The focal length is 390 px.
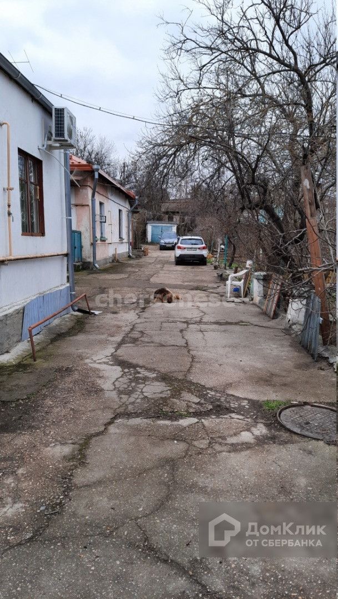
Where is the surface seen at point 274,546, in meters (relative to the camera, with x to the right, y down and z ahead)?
(0.60, 1.40, 2.21)

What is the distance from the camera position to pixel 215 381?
15.2 ft

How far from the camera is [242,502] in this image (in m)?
2.53

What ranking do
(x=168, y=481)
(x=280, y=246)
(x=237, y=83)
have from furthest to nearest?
(x=237, y=83) > (x=280, y=246) > (x=168, y=481)

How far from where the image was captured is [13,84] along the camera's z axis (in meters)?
5.55

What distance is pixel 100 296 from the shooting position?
10.4 m

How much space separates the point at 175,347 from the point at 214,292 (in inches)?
230

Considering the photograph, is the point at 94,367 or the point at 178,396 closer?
the point at 178,396

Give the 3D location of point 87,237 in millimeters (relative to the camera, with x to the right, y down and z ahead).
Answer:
(-3198, -2426, 15219)

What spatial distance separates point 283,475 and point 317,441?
2.13 ft

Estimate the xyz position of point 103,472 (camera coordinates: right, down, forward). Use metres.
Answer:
(-0.48, 1.26, 2.83)

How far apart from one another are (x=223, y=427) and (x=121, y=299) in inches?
269

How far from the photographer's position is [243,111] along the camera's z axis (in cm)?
737

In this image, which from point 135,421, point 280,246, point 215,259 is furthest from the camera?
point 215,259

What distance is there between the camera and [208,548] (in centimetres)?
218

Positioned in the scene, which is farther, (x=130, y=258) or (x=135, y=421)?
(x=130, y=258)

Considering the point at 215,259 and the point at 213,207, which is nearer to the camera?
the point at 213,207

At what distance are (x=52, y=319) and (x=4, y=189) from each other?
265 cm

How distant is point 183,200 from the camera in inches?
977

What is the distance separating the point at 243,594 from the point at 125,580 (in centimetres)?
59

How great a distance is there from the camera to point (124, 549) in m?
2.14

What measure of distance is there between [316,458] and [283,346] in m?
3.19

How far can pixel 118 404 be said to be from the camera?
13.1ft
